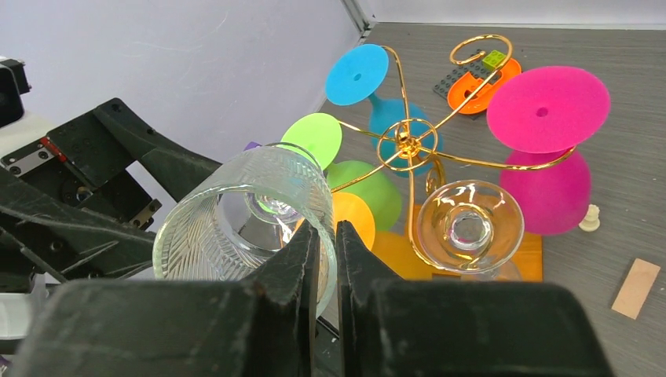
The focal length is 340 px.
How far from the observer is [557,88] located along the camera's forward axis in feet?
0.803

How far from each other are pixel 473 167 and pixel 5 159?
0.610m

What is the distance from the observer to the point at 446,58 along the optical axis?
2.491 ft

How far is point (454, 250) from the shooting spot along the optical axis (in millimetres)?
229

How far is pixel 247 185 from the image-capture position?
4.63 inches

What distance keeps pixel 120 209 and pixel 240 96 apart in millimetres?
593

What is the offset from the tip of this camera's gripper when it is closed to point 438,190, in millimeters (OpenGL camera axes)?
(78, 16, -96)

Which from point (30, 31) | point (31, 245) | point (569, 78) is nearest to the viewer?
point (31, 245)

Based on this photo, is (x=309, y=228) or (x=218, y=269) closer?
(x=309, y=228)

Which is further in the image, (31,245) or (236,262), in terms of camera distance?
(31,245)

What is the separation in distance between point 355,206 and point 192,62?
60.1 centimetres

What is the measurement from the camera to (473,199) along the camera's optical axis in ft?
0.773

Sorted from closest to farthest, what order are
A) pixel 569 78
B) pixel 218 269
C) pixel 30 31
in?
pixel 218 269 < pixel 569 78 < pixel 30 31

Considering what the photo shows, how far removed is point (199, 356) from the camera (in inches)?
1.18

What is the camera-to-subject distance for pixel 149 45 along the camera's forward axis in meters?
0.641

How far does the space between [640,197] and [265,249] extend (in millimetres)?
552

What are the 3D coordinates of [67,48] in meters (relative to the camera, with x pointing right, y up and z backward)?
(-0.446, 0.235, -0.559)

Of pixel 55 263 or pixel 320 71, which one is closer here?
pixel 55 263

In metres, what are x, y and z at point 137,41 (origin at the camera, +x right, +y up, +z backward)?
(-0.367, 0.276, -0.625)

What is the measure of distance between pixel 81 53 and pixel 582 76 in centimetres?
71.2

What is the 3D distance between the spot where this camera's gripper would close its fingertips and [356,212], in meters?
0.128

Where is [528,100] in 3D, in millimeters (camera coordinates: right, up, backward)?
(145, 67, -253)

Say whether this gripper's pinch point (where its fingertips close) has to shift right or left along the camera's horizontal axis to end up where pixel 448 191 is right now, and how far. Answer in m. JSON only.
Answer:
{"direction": "right", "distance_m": 0.084}

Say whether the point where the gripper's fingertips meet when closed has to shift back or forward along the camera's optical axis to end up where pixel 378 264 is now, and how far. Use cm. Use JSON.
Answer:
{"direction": "back", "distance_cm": 5.6}

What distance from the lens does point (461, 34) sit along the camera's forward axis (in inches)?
30.21

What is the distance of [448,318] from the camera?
0.105 ft

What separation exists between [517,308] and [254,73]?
0.862 m
